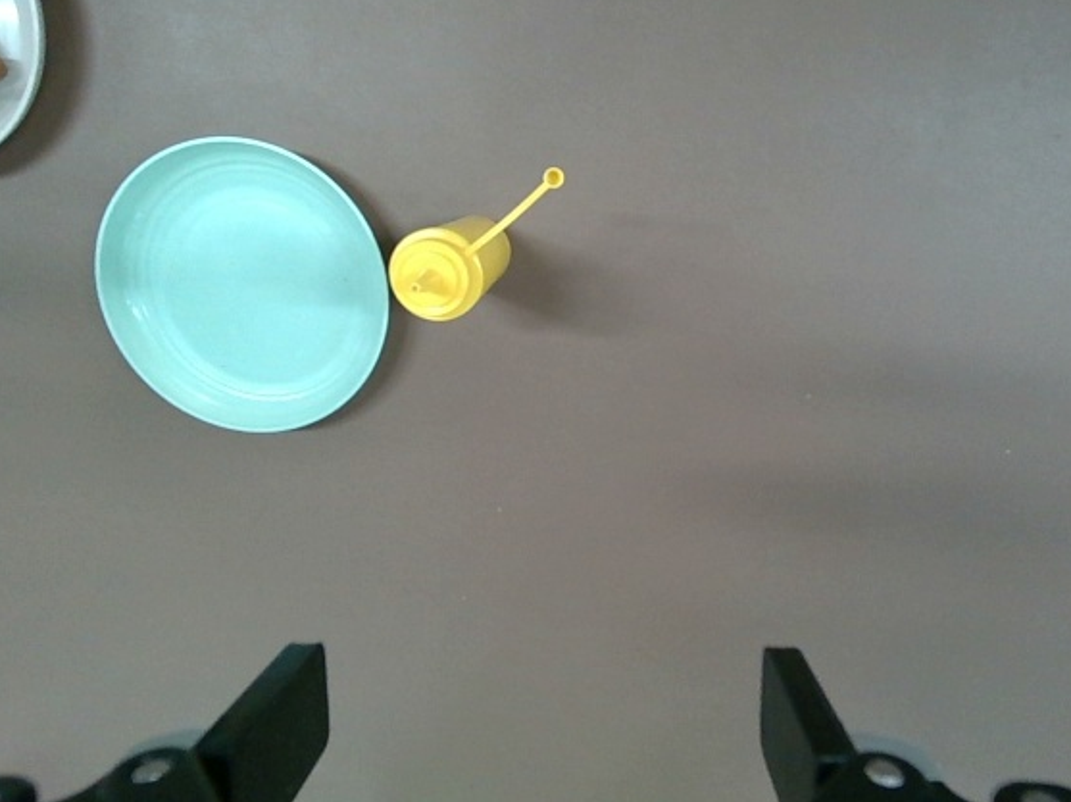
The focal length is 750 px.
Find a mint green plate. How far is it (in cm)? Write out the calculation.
Position in the image: (243, 289)
Edges: (132, 173), (352, 393)
Size in pixels = √((352 - 132)² + (393 - 173)²) = 311 px
Physical size ≈ 19.9 cm
Distance from the camera = focal length × physical size / size in pixels = 750 × 19.9 / 311 = 48.0 cm
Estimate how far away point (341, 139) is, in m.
0.494
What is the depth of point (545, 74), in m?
0.480
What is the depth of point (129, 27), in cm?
47.8
